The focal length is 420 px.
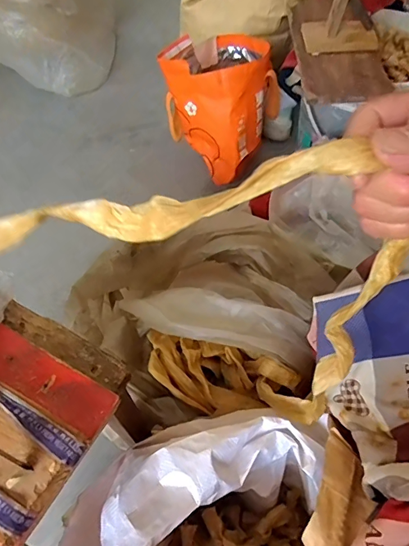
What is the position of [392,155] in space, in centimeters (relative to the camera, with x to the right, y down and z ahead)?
(8.6, -5.4, 19.3)

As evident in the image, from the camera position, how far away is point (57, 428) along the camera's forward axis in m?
0.333

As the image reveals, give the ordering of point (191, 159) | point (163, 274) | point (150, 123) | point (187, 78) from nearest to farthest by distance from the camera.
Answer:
point (163, 274) → point (187, 78) → point (191, 159) → point (150, 123)

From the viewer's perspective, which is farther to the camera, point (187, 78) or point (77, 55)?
point (77, 55)

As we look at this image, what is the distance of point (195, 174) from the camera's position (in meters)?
1.080

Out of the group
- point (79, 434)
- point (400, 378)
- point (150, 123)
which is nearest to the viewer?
point (79, 434)

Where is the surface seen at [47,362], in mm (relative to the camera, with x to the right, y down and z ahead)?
(-145, 82, 390)

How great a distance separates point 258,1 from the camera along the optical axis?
118.7 cm

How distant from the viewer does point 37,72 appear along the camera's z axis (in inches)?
51.84

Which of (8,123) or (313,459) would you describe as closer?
(313,459)

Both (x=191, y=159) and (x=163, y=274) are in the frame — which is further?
(x=191, y=159)

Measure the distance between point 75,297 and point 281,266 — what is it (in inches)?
12.39

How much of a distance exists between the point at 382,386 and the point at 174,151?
0.869 metres

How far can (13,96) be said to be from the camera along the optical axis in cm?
134.7

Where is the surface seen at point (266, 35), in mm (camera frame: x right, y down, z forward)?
(183, -699, 1242)

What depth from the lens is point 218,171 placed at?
3.440ft

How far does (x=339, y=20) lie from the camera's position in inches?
33.11

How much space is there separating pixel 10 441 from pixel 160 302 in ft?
0.936

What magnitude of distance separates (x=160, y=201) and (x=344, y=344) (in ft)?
0.736

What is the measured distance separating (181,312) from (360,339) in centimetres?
23.0

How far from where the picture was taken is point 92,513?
49.0 centimetres

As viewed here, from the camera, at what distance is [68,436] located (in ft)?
1.078

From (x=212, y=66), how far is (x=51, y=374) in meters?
0.961
